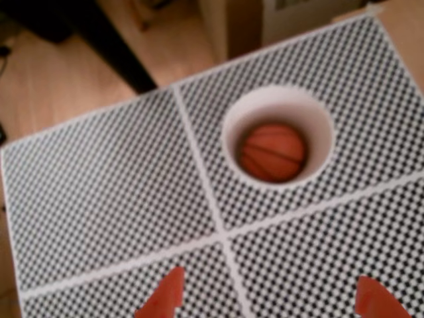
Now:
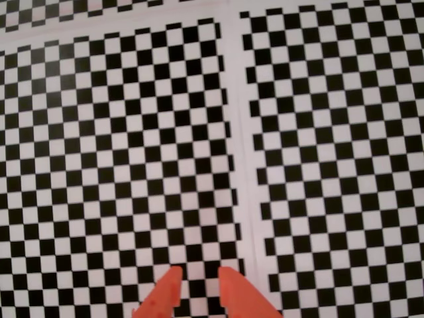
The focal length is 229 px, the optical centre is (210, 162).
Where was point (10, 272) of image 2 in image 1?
out of view
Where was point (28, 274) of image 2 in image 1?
out of view
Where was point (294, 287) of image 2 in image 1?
out of view
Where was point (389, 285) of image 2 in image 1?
out of view
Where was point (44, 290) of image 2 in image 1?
out of view
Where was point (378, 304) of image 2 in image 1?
out of view
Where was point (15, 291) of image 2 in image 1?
out of view
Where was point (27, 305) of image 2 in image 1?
out of view
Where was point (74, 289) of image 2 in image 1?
out of view
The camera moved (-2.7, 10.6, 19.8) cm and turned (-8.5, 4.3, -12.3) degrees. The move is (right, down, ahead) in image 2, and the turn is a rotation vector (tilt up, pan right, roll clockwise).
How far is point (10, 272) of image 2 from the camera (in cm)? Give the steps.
In image 1: out of view, so can't triangulate
Depth by eye ~ 10.3 cm
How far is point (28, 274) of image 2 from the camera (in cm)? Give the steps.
In image 1: out of view, so can't triangulate
Depth by eye ~ 10.2 cm
